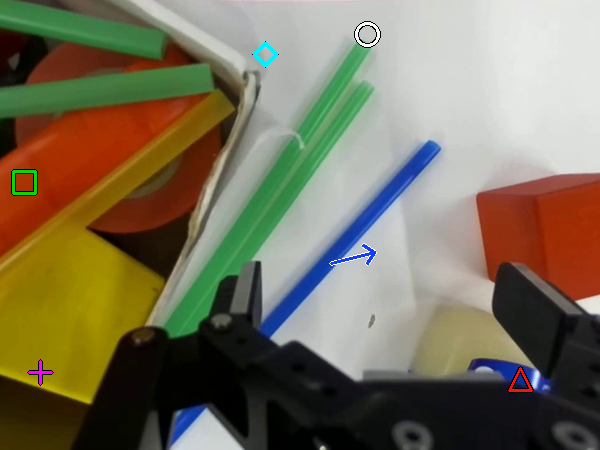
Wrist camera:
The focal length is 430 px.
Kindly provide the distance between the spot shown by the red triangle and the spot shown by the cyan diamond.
19.3 centimeters
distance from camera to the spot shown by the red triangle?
19.4 centimeters
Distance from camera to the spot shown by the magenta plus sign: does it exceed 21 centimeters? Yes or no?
no
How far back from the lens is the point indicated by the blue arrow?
22.7 centimeters
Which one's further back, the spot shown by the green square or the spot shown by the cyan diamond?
the spot shown by the cyan diamond
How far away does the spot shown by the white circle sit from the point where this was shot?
21.4 centimeters
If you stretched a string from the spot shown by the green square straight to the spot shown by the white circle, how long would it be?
16.7 centimeters
